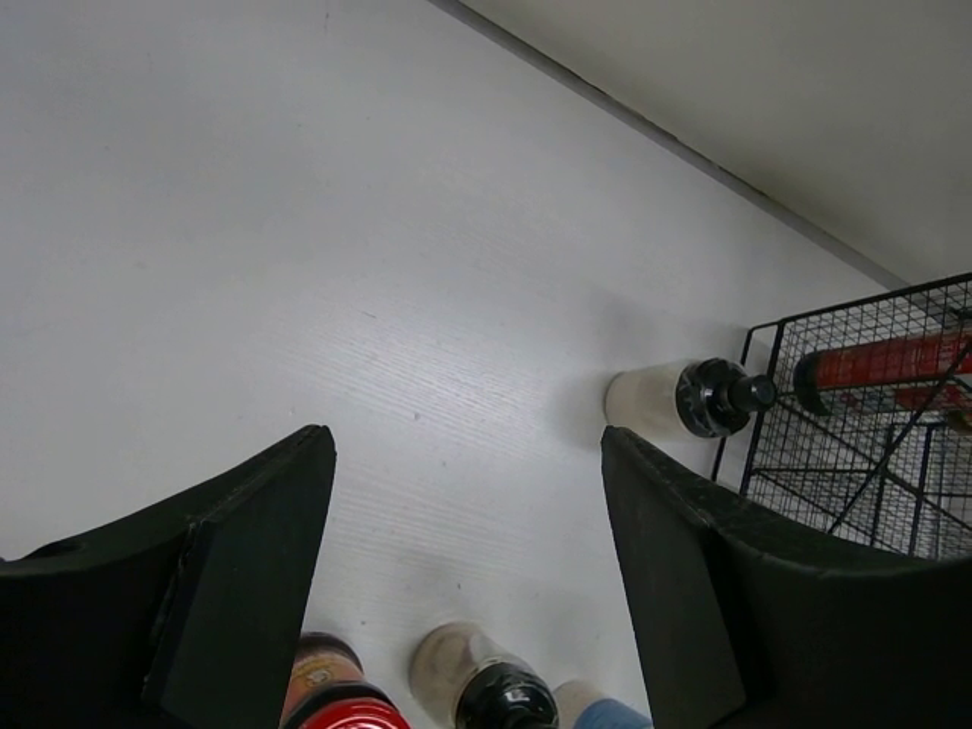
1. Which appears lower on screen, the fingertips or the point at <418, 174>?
In the image, the fingertips appear lower than the point at <418, 174>.
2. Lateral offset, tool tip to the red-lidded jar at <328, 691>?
0.073 meters to the left to line up with the red-lidded jar at <328, 691>.
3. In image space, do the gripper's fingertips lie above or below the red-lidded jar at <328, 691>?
The gripper's fingertips appear above the red-lidded jar at <328, 691> in the 2D image.
